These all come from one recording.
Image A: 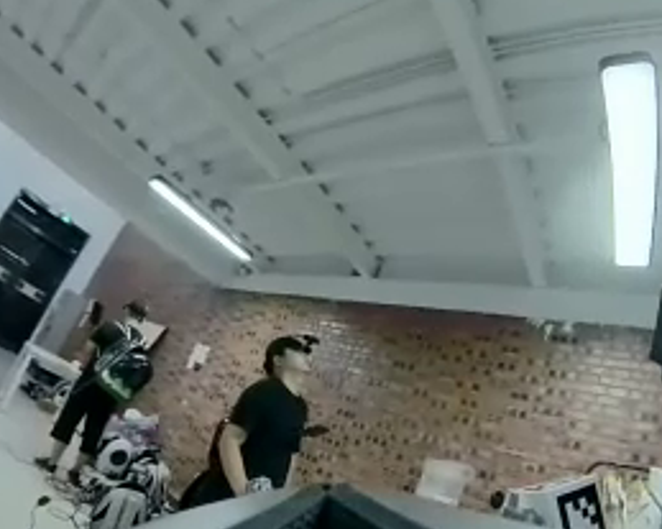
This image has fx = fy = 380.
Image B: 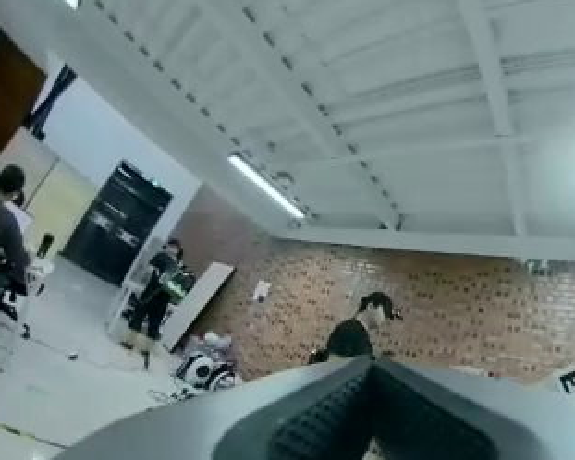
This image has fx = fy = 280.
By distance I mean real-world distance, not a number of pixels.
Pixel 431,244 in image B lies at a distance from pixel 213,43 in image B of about 9.8 feet.
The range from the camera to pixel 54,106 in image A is 9.3 feet.
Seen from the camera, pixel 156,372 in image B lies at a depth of 10.7 feet.
